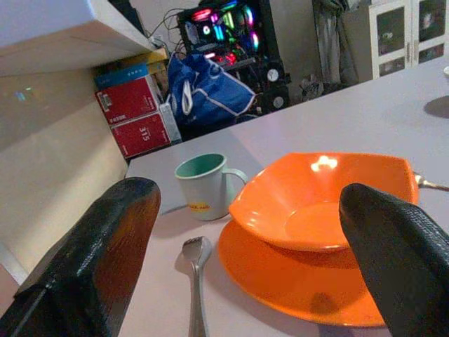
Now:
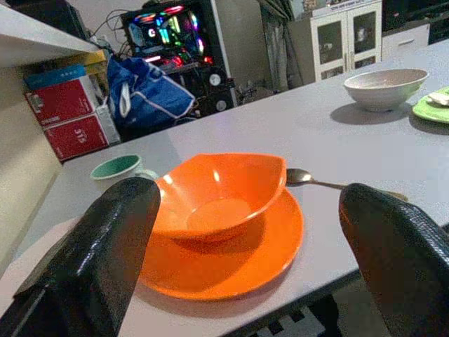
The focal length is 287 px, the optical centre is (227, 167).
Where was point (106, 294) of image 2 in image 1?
on the gripper
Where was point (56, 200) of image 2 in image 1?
hidden
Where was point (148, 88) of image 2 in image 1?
[209, 85]
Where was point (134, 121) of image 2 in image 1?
[194, 118]
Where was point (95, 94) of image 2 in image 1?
[156, 92]
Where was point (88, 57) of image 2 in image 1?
[149, 57]
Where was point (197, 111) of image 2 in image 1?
[258, 108]
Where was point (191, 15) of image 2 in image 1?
[246, 9]
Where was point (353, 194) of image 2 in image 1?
on the gripper
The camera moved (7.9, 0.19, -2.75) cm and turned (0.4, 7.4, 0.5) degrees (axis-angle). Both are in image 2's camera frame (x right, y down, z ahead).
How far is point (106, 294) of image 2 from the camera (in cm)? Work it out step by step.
Same point in image 1: it moves with the camera, so can't triangulate
Depth by eye ~ 6.5 cm
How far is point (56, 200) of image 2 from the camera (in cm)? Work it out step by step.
Same point in image 1: hidden, so can't triangulate
Depth by eye ~ 56.9 cm
